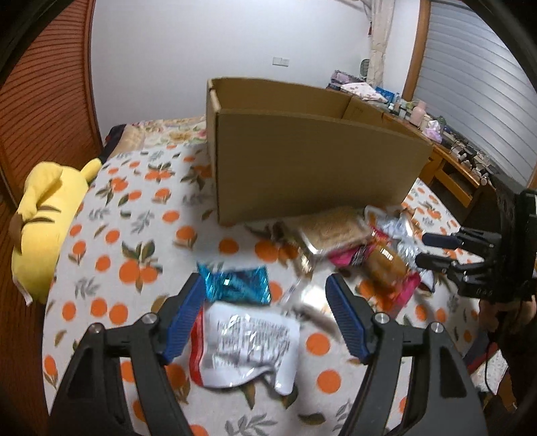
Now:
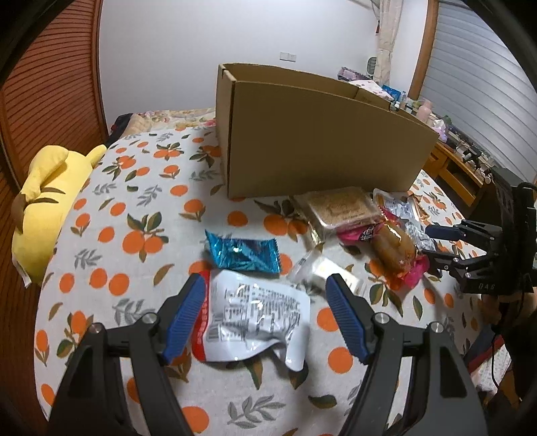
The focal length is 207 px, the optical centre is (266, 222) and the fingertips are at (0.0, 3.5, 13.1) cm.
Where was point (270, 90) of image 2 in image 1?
[254, 120]
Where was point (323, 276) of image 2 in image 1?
[311, 304]
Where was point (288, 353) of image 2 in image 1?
[277, 379]
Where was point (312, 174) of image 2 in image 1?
[302, 197]
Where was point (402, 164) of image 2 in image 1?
[395, 178]
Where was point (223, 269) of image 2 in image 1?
[215, 301]
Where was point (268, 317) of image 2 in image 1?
[258, 347]
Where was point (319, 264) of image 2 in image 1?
[308, 291]
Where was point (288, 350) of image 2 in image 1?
[277, 376]
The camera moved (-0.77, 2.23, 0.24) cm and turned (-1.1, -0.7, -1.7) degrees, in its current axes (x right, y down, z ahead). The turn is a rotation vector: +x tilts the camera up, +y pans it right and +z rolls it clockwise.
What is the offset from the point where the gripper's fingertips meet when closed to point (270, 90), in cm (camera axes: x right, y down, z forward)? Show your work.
In image 1: (254, 120)
Lens distortion: too large to triangulate
Depth by eye ≈ 13.8 cm
Right of the camera ≈ 0.3 cm
Down from the camera ≈ -10.3 cm
Offset = (right, down, depth) − fingertips = (0.3, -10.3, 13.8) − (0.0, 3.5, 13.1) = (0.3, -13.8, 0.7) cm
Between the fingers? no
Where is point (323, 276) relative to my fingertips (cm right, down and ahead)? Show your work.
In image 1: (311, 304)
Lens distortion: too large to triangulate
Depth by eye ≈ 15.5 cm
Right of the camera ≈ 4.5 cm
Down from the camera ≈ 4.2 cm
Offset = (right, down, depth) − fingertips = (4.5, 4.2, 15.5) − (0.0, 3.5, 13.1) = (4.5, 0.7, 2.4) cm
Between the fingers? no
